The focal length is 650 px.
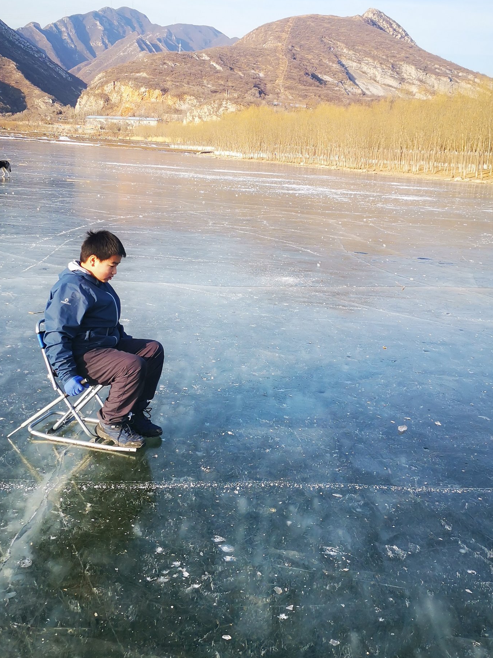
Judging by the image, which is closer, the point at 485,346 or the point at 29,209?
the point at 485,346

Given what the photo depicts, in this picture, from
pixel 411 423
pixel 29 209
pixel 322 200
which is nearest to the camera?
pixel 411 423

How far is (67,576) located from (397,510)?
1.73m

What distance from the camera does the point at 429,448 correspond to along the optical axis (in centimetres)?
432

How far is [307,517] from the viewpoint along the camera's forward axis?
11.3 ft

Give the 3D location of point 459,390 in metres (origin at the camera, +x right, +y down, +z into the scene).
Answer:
(1.73, 0.49, 5.38)

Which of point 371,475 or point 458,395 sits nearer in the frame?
point 371,475

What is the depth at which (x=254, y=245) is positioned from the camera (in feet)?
40.5

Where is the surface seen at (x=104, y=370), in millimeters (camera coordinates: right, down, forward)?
(-876, 254, 3982)

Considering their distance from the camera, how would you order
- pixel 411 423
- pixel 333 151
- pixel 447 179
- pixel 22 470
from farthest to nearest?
pixel 333 151, pixel 447 179, pixel 411 423, pixel 22 470

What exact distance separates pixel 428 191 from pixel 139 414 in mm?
33373

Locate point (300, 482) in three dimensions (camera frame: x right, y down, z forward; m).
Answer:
(0.31, 0.87, 3.78)

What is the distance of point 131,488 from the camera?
142 inches

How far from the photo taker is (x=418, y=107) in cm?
6595

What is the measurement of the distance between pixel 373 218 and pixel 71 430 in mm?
15688

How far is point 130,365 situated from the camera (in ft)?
12.9

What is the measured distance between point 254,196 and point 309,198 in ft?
6.98

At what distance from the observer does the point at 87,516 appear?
3321mm

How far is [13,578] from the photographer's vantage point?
282cm

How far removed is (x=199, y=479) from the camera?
3.73 meters

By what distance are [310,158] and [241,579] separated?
2897 inches

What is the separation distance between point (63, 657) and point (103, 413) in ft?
5.93

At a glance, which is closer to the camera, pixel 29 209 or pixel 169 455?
pixel 169 455
